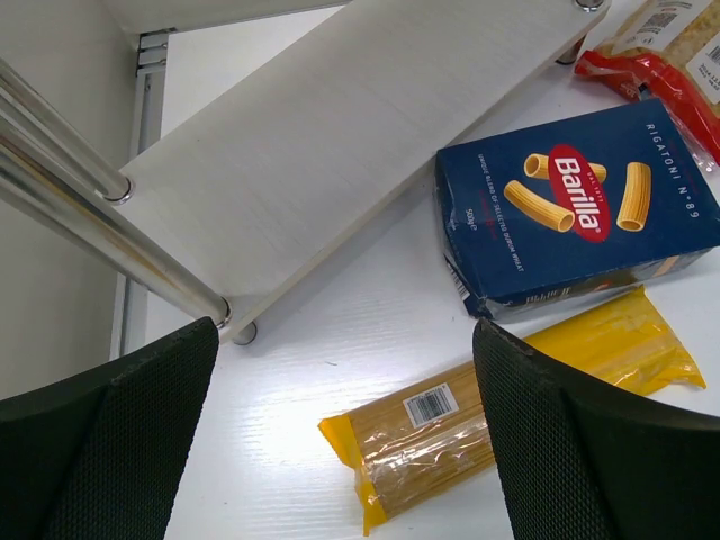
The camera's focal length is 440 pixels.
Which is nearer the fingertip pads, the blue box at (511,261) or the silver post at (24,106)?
blue box
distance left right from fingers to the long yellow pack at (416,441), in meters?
right by 0.049
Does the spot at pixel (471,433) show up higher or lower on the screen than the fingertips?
Lower
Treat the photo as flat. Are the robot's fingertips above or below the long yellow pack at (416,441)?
Above
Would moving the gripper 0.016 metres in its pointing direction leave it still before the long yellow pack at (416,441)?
Yes
